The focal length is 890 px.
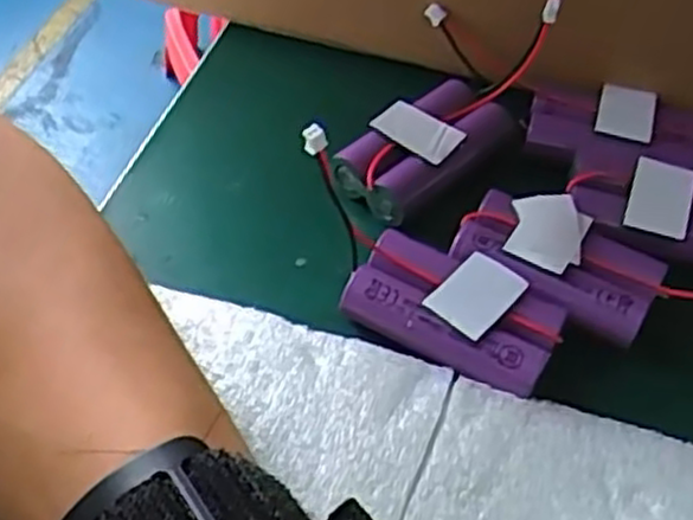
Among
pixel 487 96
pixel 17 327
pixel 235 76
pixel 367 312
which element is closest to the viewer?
pixel 17 327

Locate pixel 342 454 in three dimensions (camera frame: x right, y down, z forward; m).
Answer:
(-0.001, 0.054, 0.251)

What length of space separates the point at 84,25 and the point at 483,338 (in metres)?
1.474

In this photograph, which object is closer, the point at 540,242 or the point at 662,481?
the point at 662,481

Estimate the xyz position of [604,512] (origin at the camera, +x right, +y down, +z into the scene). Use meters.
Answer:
(0.071, 0.069, 0.246)

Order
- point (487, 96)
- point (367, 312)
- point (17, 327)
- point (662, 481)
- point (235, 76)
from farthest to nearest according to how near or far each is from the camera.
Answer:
point (235, 76), point (487, 96), point (367, 312), point (662, 481), point (17, 327)

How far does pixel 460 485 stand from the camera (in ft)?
0.810

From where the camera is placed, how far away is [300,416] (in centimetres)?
25.8

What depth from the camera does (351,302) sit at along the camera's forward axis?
28.5 cm

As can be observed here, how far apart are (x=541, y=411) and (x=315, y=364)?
0.069m

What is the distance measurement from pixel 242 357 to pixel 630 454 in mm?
117

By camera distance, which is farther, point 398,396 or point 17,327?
point 398,396

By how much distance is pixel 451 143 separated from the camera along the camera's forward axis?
1.066 feet

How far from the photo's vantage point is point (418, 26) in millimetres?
355

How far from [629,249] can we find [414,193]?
7.6 centimetres

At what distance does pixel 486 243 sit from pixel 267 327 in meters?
0.078

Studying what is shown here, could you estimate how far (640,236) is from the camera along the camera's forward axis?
30.5 cm

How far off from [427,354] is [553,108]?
12.5 cm

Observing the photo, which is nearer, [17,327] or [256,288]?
[17,327]

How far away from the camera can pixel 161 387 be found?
0.681ft

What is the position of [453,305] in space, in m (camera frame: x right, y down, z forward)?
(0.033, 0.014, 0.278)

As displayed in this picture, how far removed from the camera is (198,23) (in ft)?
4.059

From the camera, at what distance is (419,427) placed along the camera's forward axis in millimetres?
258
